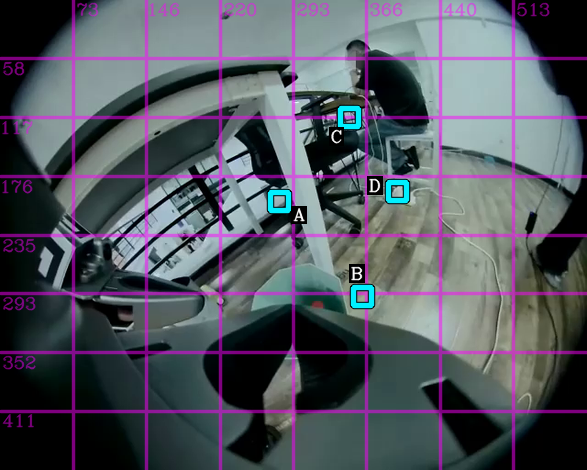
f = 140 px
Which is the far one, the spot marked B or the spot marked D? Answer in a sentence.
The spot marked D is farther.

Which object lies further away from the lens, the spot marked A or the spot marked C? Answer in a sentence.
It would be the spot marked C.

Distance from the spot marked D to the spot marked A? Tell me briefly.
~94.4 cm

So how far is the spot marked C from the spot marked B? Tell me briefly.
Estimated: 223.4 cm.

